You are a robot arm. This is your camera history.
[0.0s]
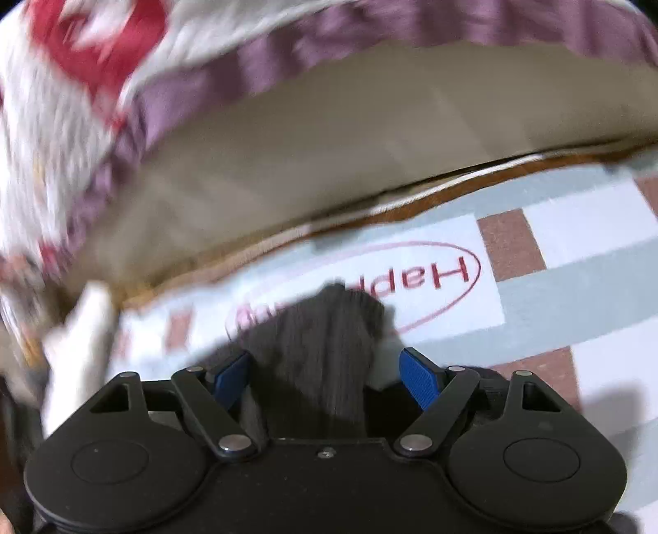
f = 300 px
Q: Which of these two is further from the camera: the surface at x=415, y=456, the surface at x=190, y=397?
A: surface at x=190, y=397
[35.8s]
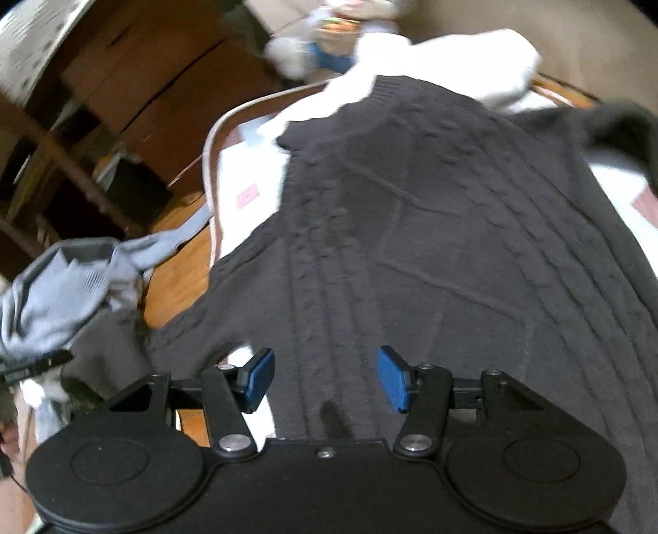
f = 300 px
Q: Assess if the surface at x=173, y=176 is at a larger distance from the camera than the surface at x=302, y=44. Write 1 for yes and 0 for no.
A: 1
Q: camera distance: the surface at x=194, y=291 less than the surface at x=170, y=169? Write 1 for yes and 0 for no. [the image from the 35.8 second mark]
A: 1
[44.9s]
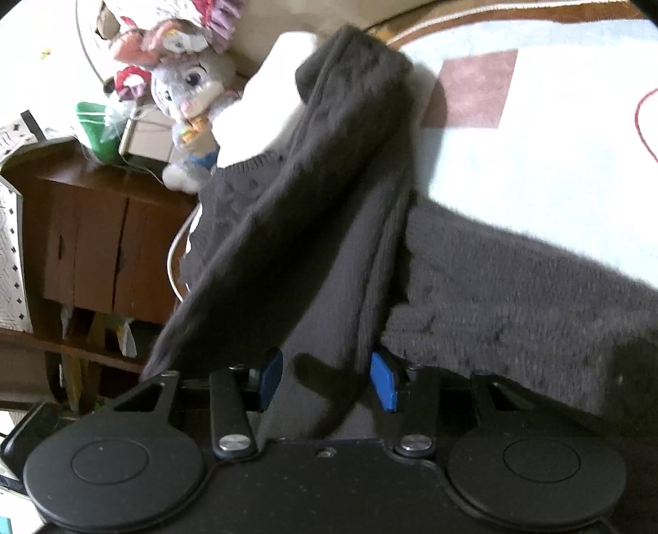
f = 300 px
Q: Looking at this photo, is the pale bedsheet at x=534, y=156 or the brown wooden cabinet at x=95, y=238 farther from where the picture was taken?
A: brown wooden cabinet
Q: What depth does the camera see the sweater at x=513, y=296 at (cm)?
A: 10.9
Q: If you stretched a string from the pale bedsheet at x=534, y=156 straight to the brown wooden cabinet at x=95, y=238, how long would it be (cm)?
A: 83.9
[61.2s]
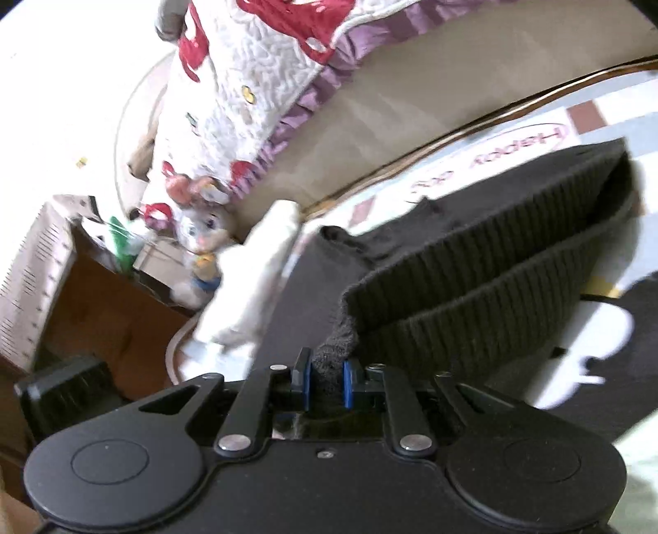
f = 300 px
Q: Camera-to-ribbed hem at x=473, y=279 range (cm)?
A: 15.7
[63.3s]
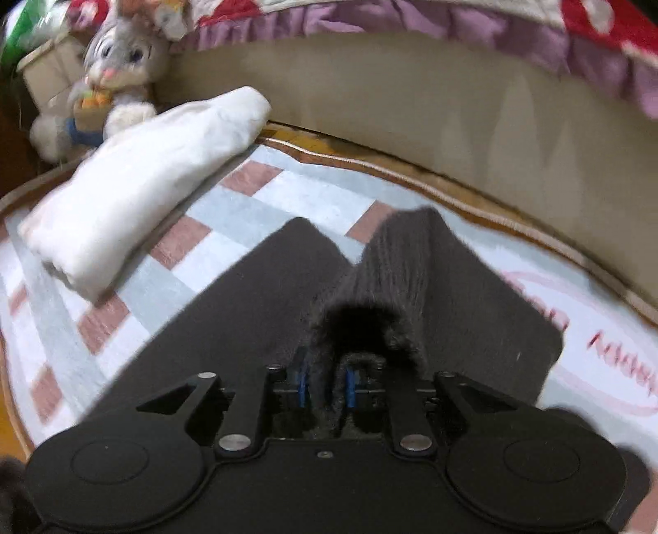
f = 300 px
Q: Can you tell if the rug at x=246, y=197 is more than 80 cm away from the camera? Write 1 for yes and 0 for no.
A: 0
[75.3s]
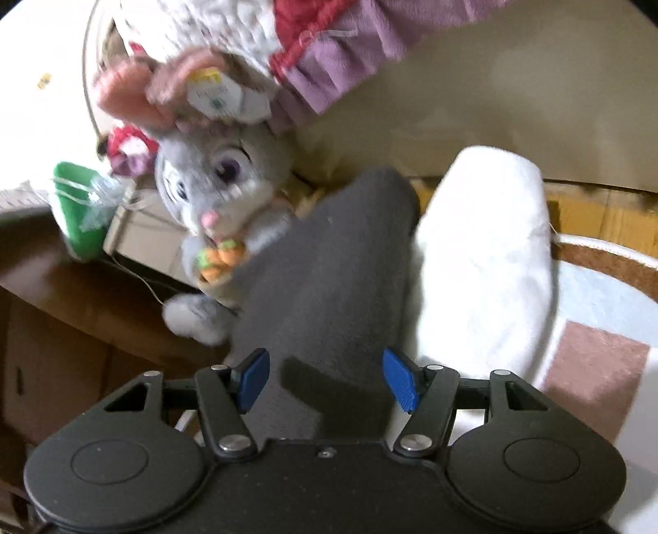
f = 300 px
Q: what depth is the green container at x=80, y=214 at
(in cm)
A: 48.5
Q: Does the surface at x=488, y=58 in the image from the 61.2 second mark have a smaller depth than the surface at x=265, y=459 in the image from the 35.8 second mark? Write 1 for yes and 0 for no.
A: 0
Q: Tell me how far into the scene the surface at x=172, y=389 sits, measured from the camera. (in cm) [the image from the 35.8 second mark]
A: 8.5
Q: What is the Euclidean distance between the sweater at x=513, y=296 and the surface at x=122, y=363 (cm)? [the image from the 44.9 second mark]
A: 90.6
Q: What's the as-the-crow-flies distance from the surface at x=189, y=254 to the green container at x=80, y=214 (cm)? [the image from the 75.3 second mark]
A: 32.6
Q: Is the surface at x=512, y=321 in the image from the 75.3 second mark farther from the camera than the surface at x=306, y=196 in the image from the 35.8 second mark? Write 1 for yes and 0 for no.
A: 0
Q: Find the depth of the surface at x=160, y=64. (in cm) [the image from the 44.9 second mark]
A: 46.8
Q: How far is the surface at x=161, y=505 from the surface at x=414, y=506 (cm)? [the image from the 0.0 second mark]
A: 4.1
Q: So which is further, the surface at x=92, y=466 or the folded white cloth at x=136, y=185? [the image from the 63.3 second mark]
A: folded white cloth at x=136, y=185
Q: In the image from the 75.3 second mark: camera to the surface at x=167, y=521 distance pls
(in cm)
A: 3.5
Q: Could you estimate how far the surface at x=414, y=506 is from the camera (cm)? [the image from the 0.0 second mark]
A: 4.0
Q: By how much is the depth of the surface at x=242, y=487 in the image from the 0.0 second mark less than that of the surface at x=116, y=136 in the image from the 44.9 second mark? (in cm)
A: 65.0
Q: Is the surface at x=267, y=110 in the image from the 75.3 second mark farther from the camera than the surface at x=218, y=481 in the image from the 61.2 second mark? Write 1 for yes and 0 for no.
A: 1
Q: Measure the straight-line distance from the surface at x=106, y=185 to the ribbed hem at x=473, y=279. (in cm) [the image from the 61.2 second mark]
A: 166.6
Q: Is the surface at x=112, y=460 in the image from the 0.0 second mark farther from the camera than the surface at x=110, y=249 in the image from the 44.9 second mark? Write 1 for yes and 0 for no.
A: 0
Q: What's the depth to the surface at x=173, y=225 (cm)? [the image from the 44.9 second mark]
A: 68.3
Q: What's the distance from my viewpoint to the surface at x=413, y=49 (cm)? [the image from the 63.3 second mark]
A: 24.9
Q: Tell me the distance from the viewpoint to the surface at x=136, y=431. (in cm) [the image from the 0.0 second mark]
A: 5.3
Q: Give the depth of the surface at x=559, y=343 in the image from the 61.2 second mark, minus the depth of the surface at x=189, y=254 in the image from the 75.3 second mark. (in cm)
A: -28.4
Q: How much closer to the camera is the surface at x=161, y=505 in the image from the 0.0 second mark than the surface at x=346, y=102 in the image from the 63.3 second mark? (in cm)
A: 33.2
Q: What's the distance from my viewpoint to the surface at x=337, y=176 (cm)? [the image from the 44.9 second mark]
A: 16.8
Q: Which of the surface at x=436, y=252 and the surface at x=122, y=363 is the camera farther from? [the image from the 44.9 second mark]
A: surface at x=122, y=363
